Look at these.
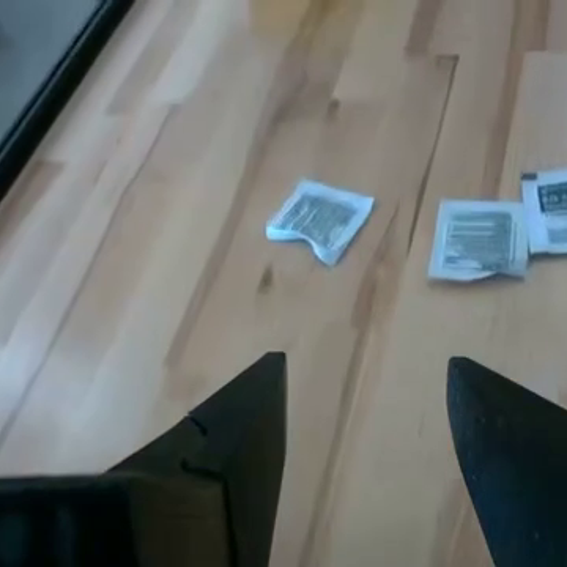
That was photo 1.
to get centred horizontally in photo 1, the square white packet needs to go left.
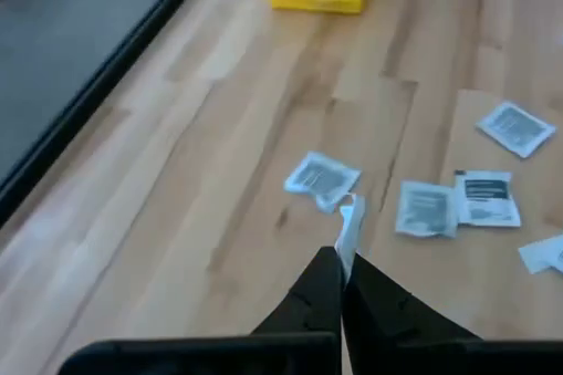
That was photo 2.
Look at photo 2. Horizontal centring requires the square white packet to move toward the left.
